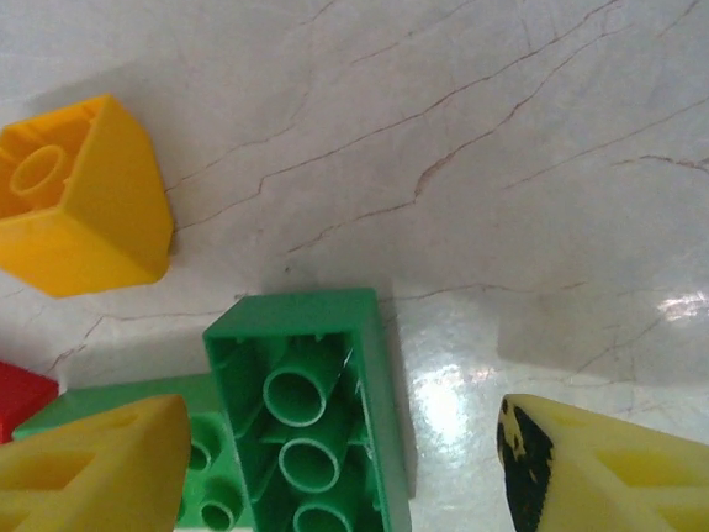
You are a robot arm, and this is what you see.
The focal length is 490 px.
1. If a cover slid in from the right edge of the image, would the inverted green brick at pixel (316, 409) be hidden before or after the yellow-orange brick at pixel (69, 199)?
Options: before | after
before
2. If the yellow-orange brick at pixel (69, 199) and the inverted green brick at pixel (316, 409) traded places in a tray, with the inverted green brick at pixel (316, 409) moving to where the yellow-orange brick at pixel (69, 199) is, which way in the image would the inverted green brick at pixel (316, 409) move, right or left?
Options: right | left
left
